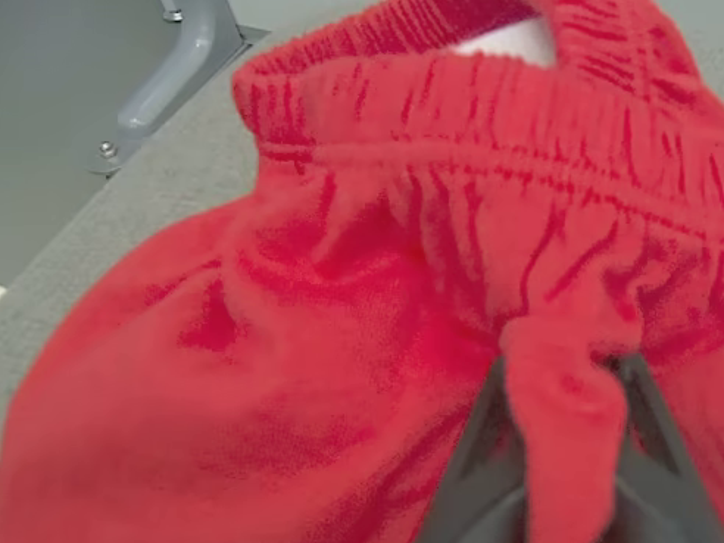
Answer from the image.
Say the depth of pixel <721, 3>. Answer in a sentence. It's roughly 0.480 m from the lens.
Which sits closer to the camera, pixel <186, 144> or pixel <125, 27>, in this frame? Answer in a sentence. Pixel <186, 144> is closest.
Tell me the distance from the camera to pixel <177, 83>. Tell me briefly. 0.765 m, roughly.
